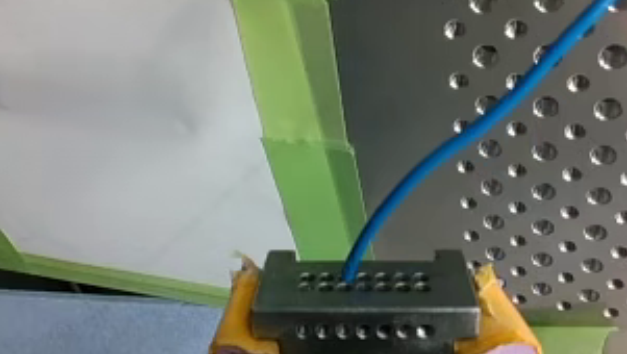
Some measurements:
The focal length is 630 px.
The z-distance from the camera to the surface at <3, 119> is 37.5 centimetres.
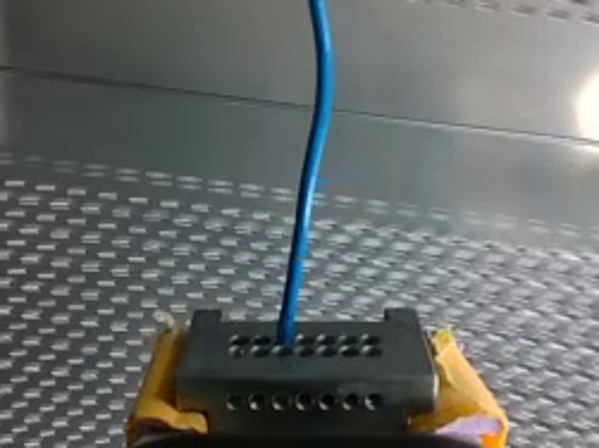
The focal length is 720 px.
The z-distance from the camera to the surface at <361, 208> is 45.6 centimetres.
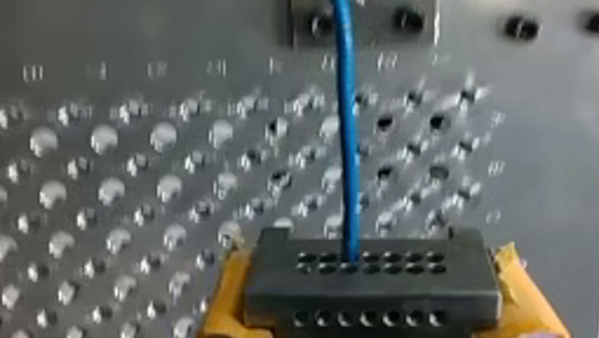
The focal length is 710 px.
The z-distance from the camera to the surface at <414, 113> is 25.5 centimetres.
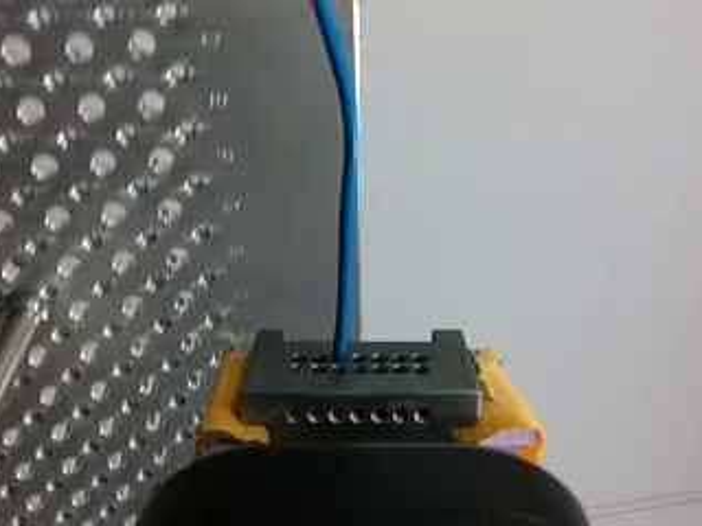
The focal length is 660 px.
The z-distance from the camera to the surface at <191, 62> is 22.6 centimetres.
